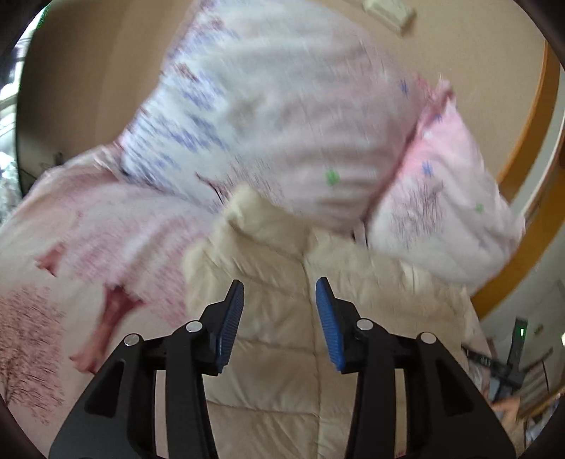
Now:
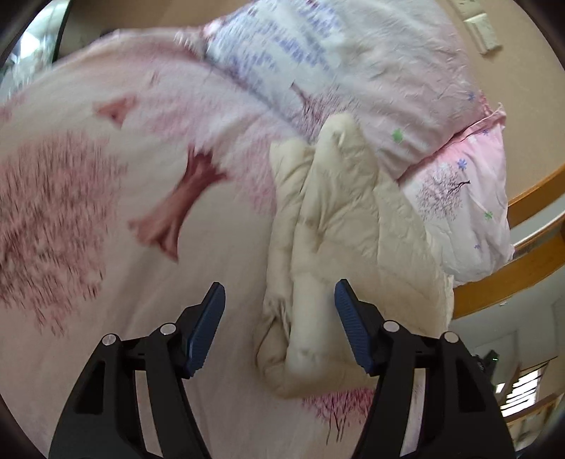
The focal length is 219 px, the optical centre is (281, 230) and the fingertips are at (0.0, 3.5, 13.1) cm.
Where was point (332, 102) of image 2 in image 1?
[240, 177]
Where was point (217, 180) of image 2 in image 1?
[133, 307]
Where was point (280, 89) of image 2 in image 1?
[190, 185]
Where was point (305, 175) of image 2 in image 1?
[207, 279]
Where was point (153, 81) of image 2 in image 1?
[78, 218]
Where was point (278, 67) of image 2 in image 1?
[179, 164]
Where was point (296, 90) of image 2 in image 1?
[203, 180]
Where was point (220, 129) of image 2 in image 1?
[133, 255]
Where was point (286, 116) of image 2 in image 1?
[209, 208]
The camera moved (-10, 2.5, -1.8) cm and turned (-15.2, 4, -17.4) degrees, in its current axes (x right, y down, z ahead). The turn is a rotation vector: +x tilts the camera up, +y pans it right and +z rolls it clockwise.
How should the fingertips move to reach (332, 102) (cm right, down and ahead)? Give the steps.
Same point in image 1: (240, 177)
Lens distortion: too large to triangulate
Estimated depth ≈ 24.5 cm
Right of the camera ≈ 6.6 cm
Down from the camera ≈ -16.8 cm
From the fingertips = (right, down, depth) - fingertips = (6.6, -16.8, 24.5) - (0.0, 3.5, 13.1) = (6.6, -20.3, 11.4) cm
Between the fingers? no
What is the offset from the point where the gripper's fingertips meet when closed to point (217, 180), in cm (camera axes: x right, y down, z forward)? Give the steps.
Same point in image 1: (133, 307)
Lens distortion: too large to triangulate
Estimated depth ≈ 16.5 cm
Right of the camera ≈ -5.1 cm
Down from the camera ≈ -4.0 cm
From the fingertips = (right, down, depth) - fingertips = (-5.1, -4.0, 16.5) - (0.0, 3.5, 13.1) = (-5.1, -7.5, 3.4) cm
Between the fingers? no
